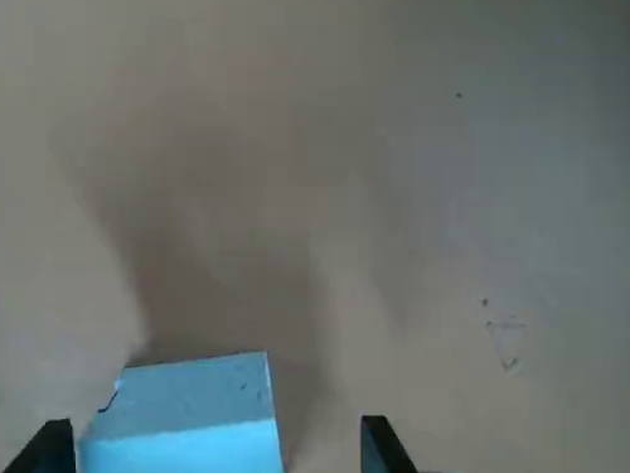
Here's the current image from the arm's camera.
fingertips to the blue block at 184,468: 2.2 centimeters
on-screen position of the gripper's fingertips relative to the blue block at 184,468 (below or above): above
